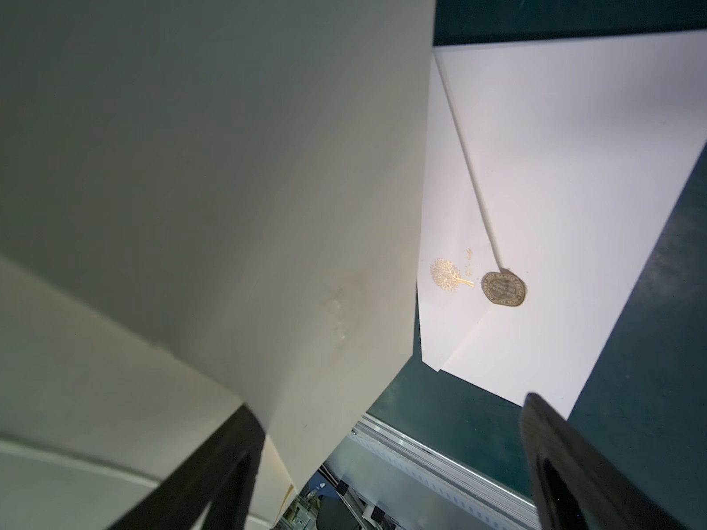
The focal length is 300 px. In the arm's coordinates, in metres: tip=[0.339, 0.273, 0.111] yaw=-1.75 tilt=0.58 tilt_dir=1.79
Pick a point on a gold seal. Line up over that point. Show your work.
Gold seal: pixel (503, 288)
Spot straight below the gripper: (484, 242)
Gap right in the picture ≈ 0.016 m
Gap up in the picture ≈ -0.025 m
Picture right, in the arm's axes = (cos(yaw), sin(yaw)) = (cos(-1.75), sin(-1.75)) = (-0.178, -0.984)
Picture up, in the arm's axes = (-sin(yaw), cos(yaw)) = (0.984, -0.178)
Move = gap right × picture right + gap up × picture up = 0.016 × (-0.178, -0.984) + (-0.025) × (0.984, -0.178) = (-0.027, -0.011) m
New position = tip + move = (0.339, 0.273) + (-0.027, -0.011) = (0.312, 0.262) m
Distance to move = √((-0.027)² + (-0.011)²) = 0.029 m
Lined up already (within 0.02 m)? 0.029 ≥ 0.02, so no
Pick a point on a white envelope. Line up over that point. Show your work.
White envelope: pixel (605, 183)
Spot straight below the gripper: (484, 242)
Gap right in the picture ≈ 0.039 m
Gap up in the picture ≈ 0.045 m
Picture right, in the arm's axes = (cos(yaw), sin(yaw)) = (cos(-1.75), sin(-1.75)) = (-0.178, -0.984)
Picture up, in the arm's axes = (-sin(yaw), cos(yaw)) = (0.984, -0.178)
Move = gap right × picture right + gap up × picture up = 0.039 × (-0.178, -0.984) + 0.045 × (0.984, -0.178) = (0.037, -0.046) m
New position = tip + move = (0.339, 0.273) + (0.037, -0.046) = (0.376, 0.227) m
Distance to move = √(0.037² + (-0.046)²) = 0.059 m
Lined up already (within 0.02 m)? 0.059 ≥ 0.02, so no
